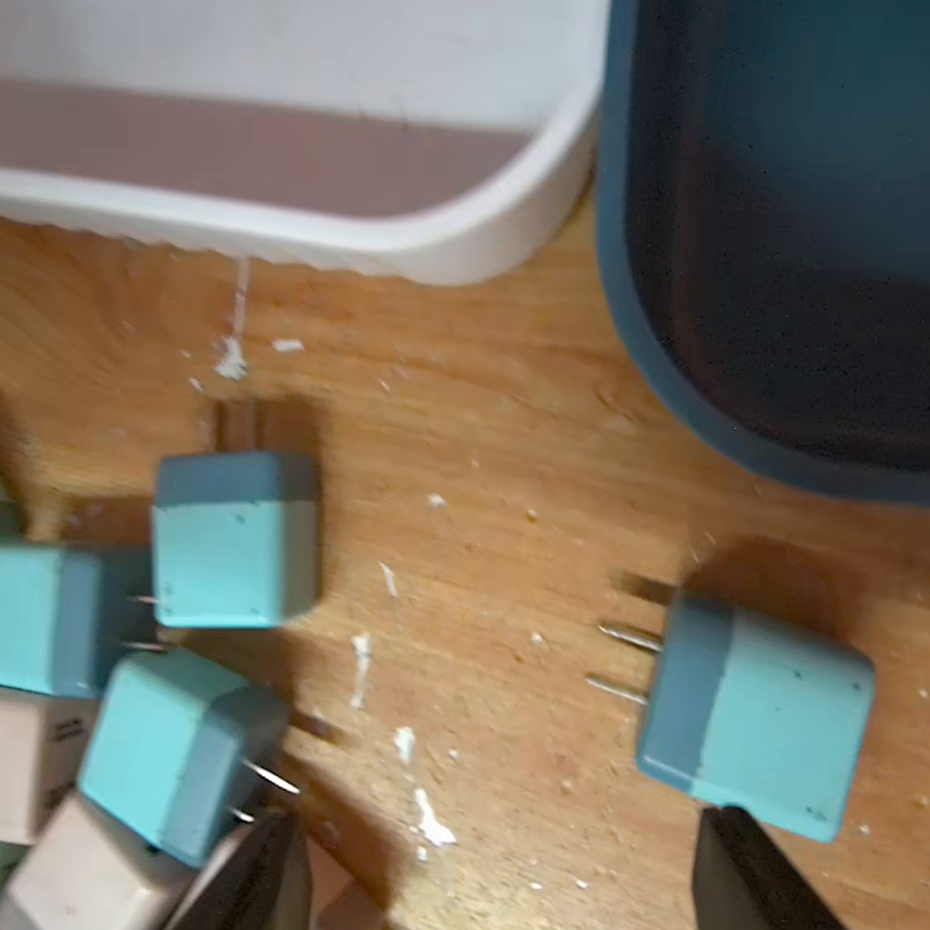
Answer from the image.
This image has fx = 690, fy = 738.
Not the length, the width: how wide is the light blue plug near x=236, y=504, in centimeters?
4.5 centimeters
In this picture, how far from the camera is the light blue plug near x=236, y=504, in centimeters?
19.3 centimeters
